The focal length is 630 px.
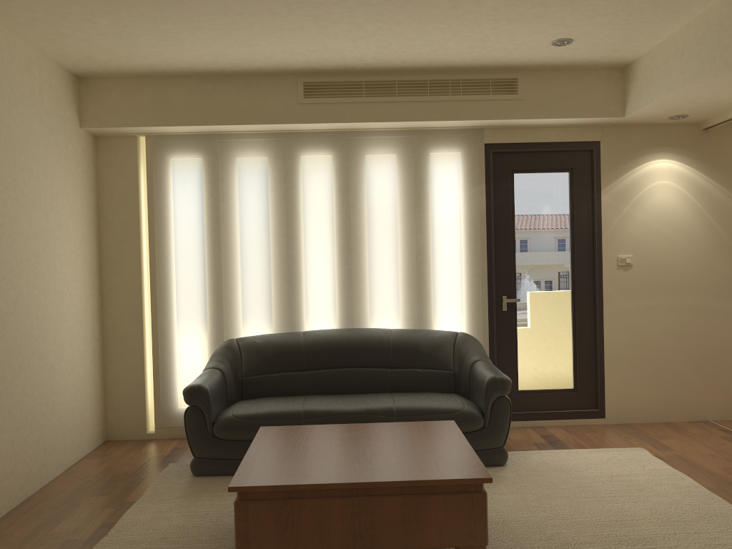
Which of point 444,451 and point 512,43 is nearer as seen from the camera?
point 444,451

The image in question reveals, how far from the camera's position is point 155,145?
5373 mm

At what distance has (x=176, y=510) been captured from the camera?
3817 millimetres

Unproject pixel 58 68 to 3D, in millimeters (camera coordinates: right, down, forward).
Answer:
(-2287, -1531, 4722)

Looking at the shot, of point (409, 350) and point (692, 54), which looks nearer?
point (692, 54)

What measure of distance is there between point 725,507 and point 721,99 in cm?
288

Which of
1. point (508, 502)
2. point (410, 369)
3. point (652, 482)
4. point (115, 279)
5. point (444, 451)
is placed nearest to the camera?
point (444, 451)

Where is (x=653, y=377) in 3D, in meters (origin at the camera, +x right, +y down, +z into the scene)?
(2.51, 0.90, 5.54)

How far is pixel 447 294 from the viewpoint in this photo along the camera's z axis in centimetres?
546

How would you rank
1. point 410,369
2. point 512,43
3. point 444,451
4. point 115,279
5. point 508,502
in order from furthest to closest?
point 115,279 > point 410,369 > point 512,43 > point 508,502 > point 444,451

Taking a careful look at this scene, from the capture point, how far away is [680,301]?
5.54 meters

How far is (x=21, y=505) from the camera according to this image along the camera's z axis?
3985 mm

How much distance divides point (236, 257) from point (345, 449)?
2526 millimetres

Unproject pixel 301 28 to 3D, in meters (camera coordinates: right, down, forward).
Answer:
(-0.42, -1.60, 4.12)

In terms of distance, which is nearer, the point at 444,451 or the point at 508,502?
the point at 444,451

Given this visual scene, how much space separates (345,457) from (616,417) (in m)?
3.29

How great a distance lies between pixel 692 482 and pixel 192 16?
169 inches

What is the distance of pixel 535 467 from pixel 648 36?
3.12m

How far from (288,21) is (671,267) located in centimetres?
383

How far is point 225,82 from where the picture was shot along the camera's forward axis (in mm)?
5098

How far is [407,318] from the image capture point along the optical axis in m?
5.46

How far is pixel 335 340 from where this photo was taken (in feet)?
16.7

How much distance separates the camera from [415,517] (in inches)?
113
